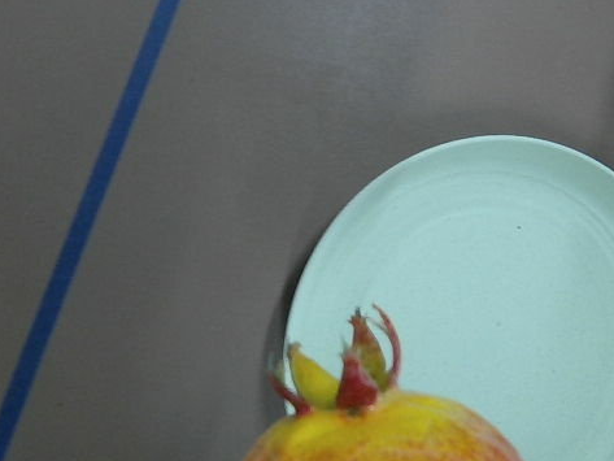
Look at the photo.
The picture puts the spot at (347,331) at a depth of 31.6 cm.
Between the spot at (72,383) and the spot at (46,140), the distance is 12.2 cm.
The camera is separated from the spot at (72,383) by 30.7 cm.
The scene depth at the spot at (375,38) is 32.7 cm.
